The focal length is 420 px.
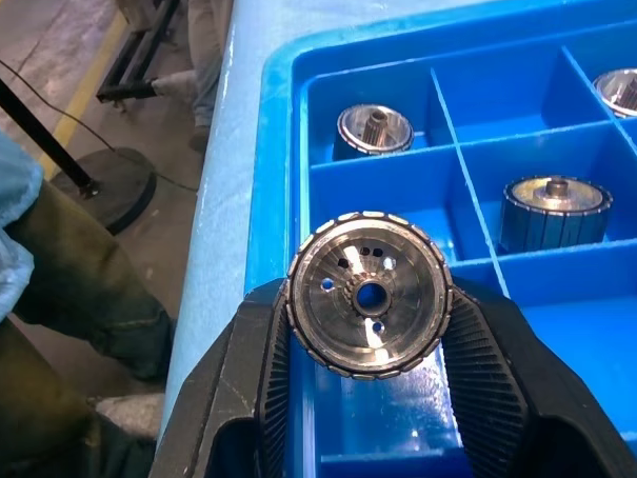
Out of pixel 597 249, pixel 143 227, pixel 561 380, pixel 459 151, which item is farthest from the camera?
pixel 143 227

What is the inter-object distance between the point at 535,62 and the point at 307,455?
17.4 centimetres

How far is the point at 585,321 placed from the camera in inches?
5.52

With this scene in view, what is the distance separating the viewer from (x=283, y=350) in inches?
3.16

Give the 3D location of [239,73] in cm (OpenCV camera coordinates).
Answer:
(-5.5, -11.5, 28.9)

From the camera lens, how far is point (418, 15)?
0.170 m

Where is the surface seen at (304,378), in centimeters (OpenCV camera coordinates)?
(-0.3, 3.4, 10.2)

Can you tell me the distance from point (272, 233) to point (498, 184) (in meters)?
0.093

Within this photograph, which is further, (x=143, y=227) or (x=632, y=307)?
(x=143, y=227)

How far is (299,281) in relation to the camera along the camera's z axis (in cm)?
9.0

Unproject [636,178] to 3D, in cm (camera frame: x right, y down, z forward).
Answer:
(10.7, -2.0, 14.0)

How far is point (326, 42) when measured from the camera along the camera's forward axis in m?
0.172

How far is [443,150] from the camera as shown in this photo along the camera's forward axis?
151 mm

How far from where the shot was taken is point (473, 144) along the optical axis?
0.150 m

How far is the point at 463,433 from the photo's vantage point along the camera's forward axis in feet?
0.267

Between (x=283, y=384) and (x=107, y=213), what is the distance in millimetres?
1044

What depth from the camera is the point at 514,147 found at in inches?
5.98

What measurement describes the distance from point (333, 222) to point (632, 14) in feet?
0.527

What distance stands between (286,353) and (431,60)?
142 millimetres

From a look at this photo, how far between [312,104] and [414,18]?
2.12 inches

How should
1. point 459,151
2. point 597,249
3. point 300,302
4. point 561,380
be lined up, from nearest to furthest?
point 561,380 < point 300,302 < point 597,249 < point 459,151

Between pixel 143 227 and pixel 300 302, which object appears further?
pixel 143 227

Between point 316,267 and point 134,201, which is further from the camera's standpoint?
point 134,201
